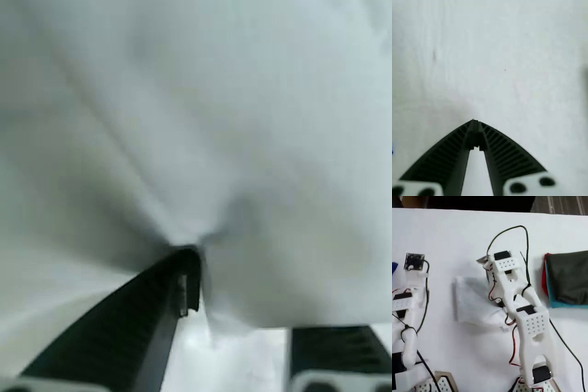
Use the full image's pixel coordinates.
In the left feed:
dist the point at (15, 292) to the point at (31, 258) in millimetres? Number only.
20

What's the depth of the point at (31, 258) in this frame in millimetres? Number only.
135

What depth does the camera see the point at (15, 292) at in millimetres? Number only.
146

